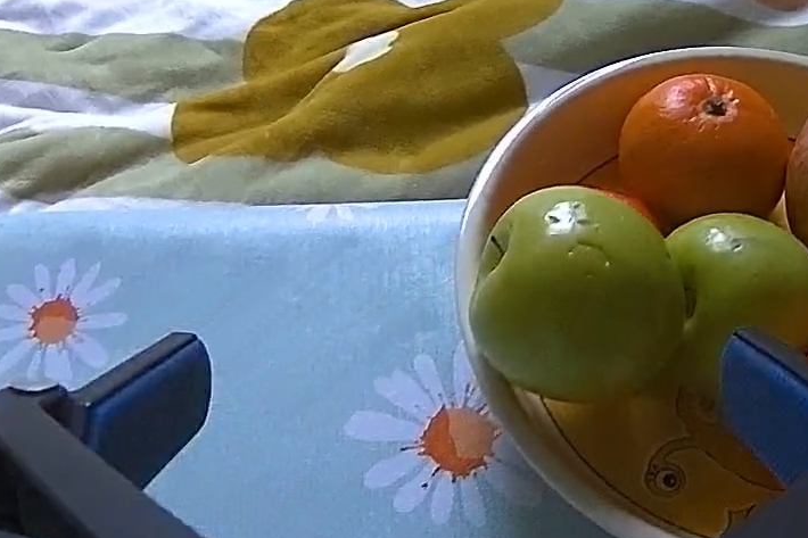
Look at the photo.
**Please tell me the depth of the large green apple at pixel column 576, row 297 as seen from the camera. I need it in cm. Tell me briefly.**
About 19.3 cm.

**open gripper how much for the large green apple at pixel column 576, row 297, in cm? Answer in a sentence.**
That'd be about 5.3 cm.

